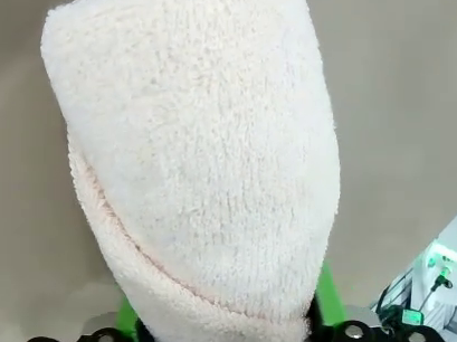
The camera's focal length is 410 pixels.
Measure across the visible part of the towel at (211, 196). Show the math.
True size ≈ 7.1 cm
Edges: (90, 227), (338, 165)
Size in pixels = √((338 - 90)² + (227 - 165)²) = 256 px
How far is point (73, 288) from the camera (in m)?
0.147
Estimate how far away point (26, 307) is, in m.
0.137
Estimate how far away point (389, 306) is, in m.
0.590
